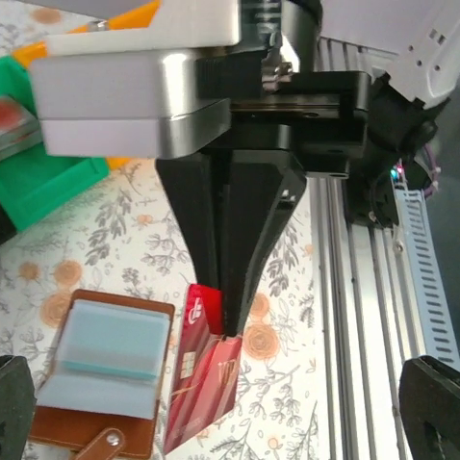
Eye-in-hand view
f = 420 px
Suppose the card holder near (80, 430) gets nudged to the right in the picture; would it end up more centred?
1) no
2) yes
Answer:
2) yes
Which way should the camera pan to push the card holder near (80, 430) further from the centre of the view, left or right?
1) left
2) right
Answer:
2) right
